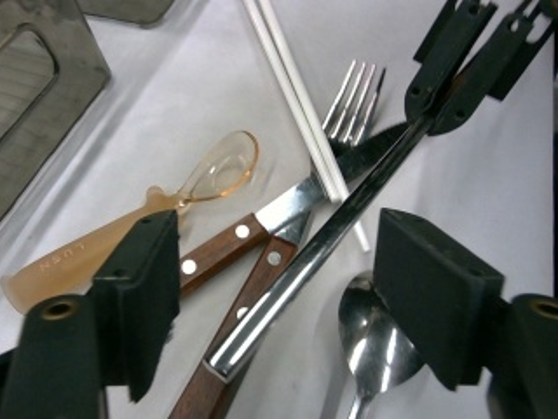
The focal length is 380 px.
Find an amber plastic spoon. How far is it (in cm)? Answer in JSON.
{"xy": [218, 171], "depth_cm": 19.5}
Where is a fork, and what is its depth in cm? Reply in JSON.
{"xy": [353, 100], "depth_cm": 21.1}
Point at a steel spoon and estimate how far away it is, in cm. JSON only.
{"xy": [375, 341], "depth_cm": 13.9}
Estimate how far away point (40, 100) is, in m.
0.189
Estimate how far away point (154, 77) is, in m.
0.233
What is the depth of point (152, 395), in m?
0.148
